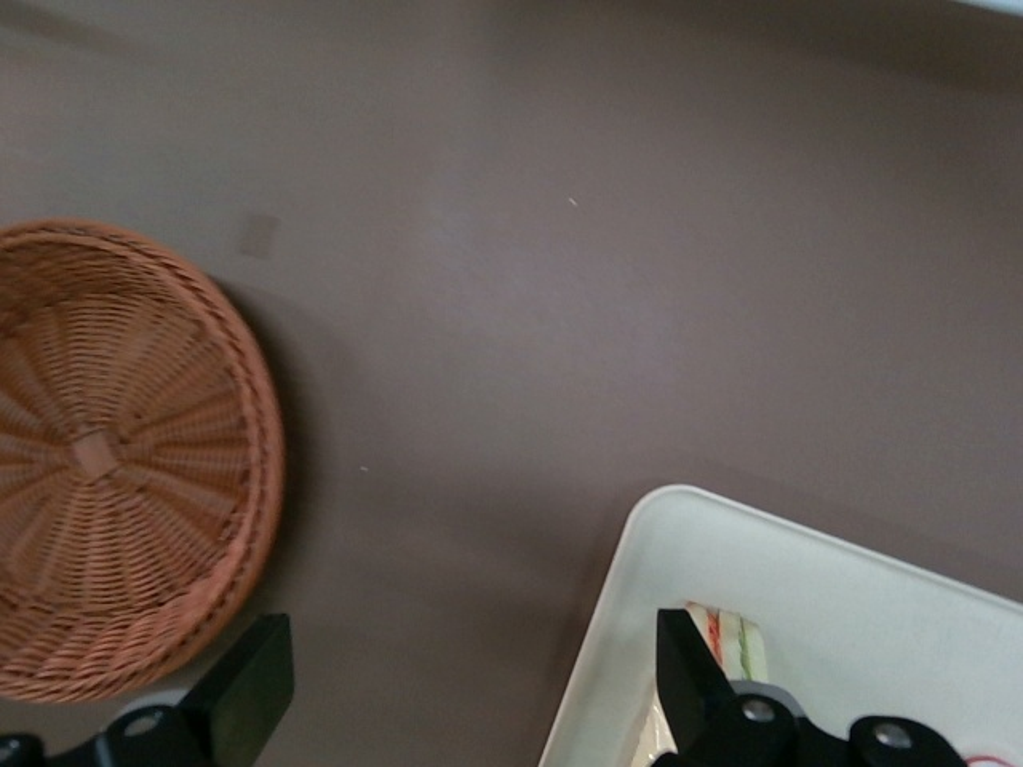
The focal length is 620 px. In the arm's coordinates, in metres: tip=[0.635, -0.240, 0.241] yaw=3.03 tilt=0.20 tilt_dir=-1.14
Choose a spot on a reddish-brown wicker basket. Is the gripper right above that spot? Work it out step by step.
Reddish-brown wicker basket: pixel (144, 443)
Going straight down, the gripper lands at: (533, 474)
Gap right in the image ≈ -0.259 m
Gap up in the image ≈ 0.021 m
Image right, in the arm's axes = (cos(yaw), sin(yaw)) = (cos(3.03), sin(3.03)) = (-0.994, 0.111)
Image up, in the arm's axes = (-sin(yaw), cos(yaw)) = (-0.111, -0.994)
Move = gap right * image right + gap up * image up = -0.259 * (-0.994, 0.111) + 0.021 * (-0.111, -0.994) = (0.255, -0.050) m
New position = tip + move = (0.635, -0.240) + (0.255, -0.050) = (0.890, -0.290) m
Length of the move = sqrt(0.255^2 + (-0.050)^2) = 0.260 m
Lined up (within 0.02 m)? 0.260 >= 0.02, so no
